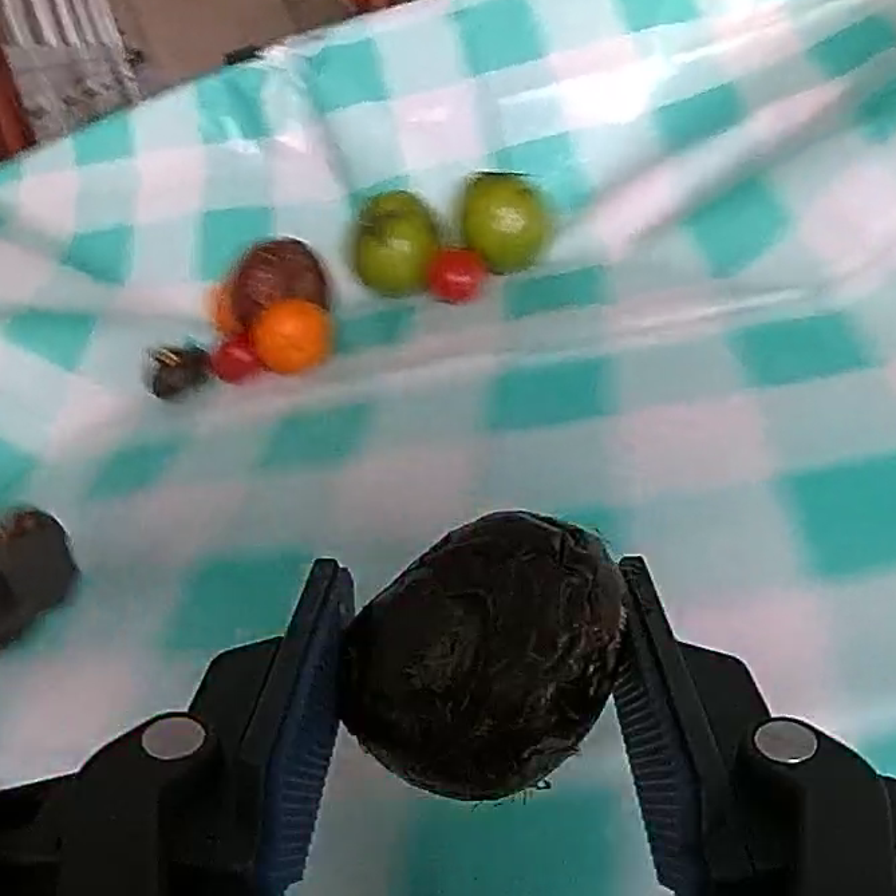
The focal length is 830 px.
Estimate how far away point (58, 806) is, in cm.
6.9
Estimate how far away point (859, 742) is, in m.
0.175
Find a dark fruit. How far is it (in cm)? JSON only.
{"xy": [482, 662], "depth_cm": 9.8}
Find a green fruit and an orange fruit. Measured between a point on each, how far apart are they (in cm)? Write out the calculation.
Green fruit: pixel (505, 214), depth ~ 47.3 cm
Orange fruit: pixel (288, 335), depth ~ 44.0 cm
Difference in the image plane ~ 13.9 cm
Depth difference = 47.3 - 44.0 = 3.3 cm
Distance = sqrt(difference in the image plane**2 + depth difference**2) = sqrt(13.9**2 + 3.3**2) = 14.3 cm
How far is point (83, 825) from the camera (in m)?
0.061
